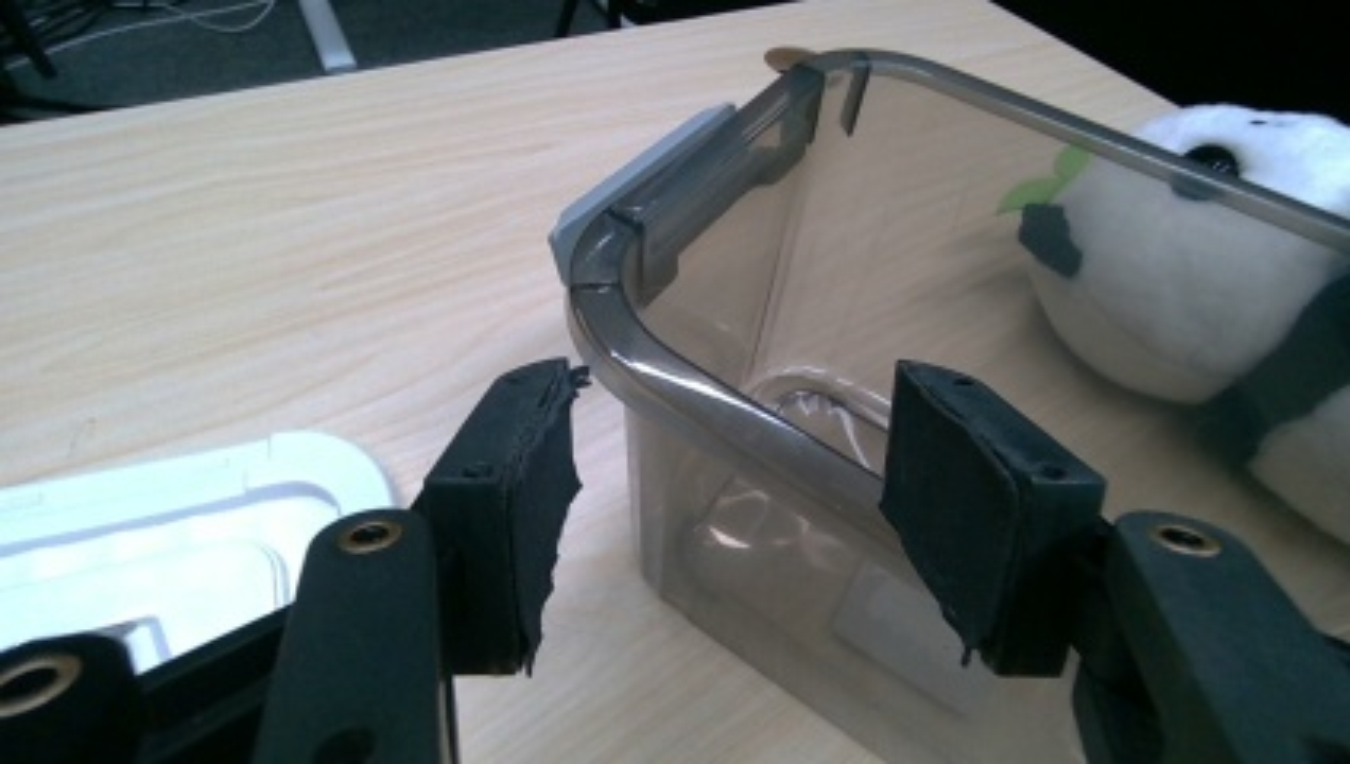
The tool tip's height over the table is 13 cm.
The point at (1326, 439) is 5 cm above the table.
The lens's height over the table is 22 cm.
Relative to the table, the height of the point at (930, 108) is 12 cm.
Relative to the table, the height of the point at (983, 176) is 10 cm.
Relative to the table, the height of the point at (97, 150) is 0 cm.
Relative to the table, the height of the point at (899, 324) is 4 cm.
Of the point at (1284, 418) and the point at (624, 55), the point at (624, 55) is lower.
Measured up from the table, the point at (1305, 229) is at 11 cm.
